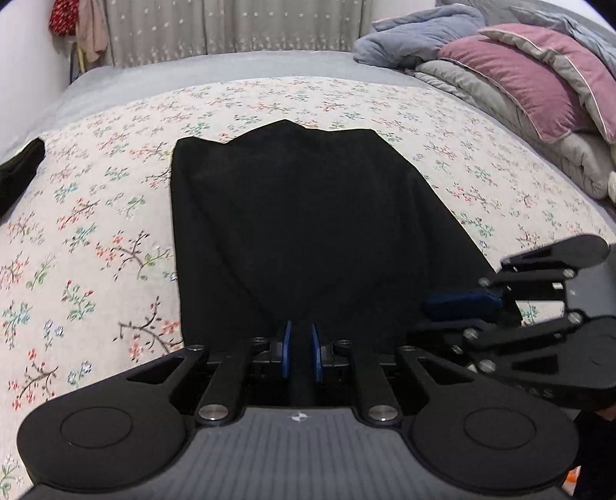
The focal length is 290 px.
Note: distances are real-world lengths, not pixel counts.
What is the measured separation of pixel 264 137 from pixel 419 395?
0.993 feet

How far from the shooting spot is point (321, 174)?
0.26 metres

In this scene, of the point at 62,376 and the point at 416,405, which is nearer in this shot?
the point at 416,405

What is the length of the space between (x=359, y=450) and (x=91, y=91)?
1.19 metres

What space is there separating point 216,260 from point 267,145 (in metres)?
0.16

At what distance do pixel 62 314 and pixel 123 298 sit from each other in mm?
61

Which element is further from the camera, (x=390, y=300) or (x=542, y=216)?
(x=542, y=216)

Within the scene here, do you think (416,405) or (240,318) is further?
(240,318)

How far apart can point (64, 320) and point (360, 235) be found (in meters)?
0.24

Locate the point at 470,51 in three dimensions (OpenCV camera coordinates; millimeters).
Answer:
(501, -644, 583)

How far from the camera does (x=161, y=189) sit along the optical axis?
273 millimetres

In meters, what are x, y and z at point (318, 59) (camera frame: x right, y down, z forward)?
(0.059, -0.781, 0.901)

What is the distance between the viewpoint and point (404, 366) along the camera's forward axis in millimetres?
85

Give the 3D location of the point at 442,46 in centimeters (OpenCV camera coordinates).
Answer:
(50.0, -79.0, 73.2)

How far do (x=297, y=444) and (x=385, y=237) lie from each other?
18.8cm

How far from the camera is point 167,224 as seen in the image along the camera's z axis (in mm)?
238

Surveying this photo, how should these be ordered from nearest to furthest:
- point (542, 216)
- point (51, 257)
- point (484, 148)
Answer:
point (51, 257), point (542, 216), point (484, 148)

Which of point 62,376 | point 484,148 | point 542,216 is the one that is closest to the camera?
point 62,376

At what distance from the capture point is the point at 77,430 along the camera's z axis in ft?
0.14

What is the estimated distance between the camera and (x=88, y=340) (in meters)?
0.16

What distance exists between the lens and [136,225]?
9.30 inches

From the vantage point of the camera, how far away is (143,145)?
0.34 m

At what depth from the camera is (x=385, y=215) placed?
0.766 feet
